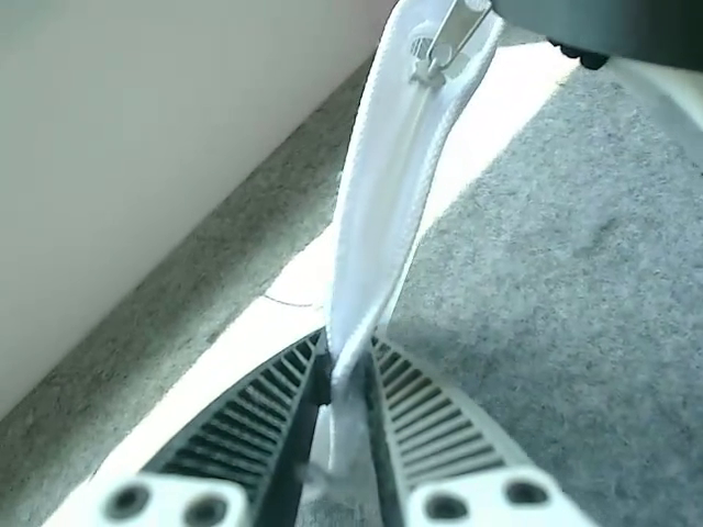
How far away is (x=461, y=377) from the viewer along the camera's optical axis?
268 mm

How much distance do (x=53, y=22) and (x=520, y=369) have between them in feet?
1.26

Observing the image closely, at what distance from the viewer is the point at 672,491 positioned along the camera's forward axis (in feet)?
0.67

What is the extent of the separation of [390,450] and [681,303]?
21.9cm

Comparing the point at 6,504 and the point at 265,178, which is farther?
the point at 265,178

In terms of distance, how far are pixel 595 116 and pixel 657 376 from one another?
0.618 ft

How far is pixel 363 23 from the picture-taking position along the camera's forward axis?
516mm

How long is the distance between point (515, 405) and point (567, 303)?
0.06 m

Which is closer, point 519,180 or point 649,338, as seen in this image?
point 649,338

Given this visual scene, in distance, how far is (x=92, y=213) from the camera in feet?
1.40

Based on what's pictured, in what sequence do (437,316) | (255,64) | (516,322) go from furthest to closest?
(255,64) → (437,316) → (516,322)

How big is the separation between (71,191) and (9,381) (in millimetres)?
179

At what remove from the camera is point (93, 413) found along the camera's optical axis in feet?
1.21

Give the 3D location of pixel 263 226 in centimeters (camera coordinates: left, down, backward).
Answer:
(7.5, -3.1, -41.7)

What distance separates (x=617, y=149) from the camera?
31.4cm

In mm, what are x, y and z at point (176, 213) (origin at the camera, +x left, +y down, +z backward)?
(167, -47, -473)

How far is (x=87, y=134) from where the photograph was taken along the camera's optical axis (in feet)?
1.30

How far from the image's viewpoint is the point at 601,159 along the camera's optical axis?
314mm

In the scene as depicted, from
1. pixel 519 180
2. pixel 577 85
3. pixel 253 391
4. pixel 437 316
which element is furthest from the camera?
pixel 577 85

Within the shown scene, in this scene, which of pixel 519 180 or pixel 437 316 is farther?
pixel 519 180

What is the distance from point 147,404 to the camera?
0.35 m

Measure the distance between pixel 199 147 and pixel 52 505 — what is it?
0.30 meters

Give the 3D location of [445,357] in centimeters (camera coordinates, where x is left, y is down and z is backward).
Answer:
(-5.2, 5.3, -27.8)
